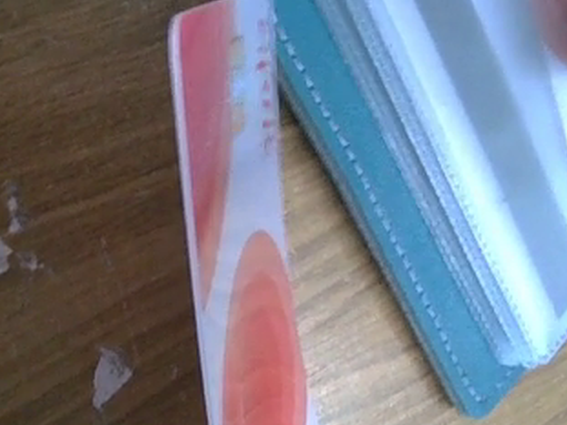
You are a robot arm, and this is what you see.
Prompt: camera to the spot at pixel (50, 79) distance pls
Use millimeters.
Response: Approximately 107 millimeters.

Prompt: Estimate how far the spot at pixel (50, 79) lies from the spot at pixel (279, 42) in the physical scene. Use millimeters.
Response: Approximately 37 millimeters.

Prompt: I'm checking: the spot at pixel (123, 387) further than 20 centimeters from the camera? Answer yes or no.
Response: No.

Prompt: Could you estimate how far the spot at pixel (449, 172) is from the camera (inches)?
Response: Approximately 5 inches.

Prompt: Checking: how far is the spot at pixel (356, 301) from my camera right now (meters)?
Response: Approximately 0.14 meters.

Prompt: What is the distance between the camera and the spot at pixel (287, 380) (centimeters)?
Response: Approximately 11 centimeters.

